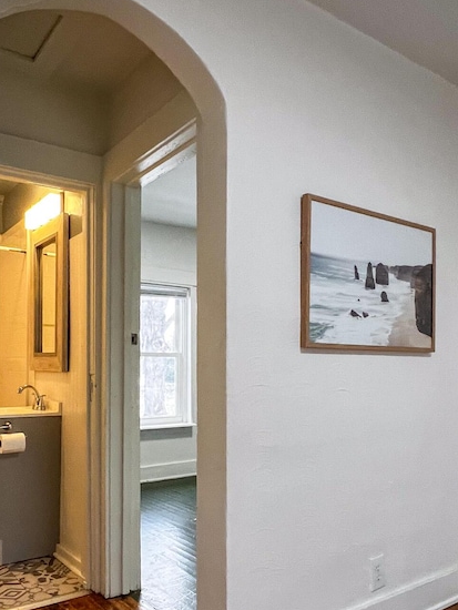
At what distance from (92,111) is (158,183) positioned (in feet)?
4.63

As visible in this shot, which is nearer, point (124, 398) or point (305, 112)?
point (305, 112)

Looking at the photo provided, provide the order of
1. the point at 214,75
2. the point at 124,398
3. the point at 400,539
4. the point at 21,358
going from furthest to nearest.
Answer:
the point at 21,358
the point at 124,398
the point at 400,539
the point at 214,75

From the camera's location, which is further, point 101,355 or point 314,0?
point 101,355

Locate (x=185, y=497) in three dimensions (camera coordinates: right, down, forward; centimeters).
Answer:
(-38, 167, 470)

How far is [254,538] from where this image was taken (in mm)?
1802

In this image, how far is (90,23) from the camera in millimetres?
2293

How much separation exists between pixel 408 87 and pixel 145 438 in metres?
3.98

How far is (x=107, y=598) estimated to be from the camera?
2.52m

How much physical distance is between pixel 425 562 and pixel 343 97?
1999 mm

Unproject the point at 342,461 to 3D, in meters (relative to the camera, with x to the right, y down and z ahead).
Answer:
(0.43, 0.60, 2.09)

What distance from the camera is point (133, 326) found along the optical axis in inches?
108

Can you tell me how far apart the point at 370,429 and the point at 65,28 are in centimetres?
203

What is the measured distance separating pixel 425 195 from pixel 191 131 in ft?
3.64

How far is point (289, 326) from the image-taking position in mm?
1978

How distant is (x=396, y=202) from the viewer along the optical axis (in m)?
2.43

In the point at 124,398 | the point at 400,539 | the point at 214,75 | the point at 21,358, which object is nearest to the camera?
the point at 214,75

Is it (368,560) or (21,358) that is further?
(21,358)

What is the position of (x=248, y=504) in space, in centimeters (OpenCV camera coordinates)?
(7, 66, 180)

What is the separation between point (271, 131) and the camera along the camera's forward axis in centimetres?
200

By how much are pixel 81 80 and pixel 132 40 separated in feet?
1.38

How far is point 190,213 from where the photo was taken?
16.8 ft

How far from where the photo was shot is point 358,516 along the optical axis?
2127 mm
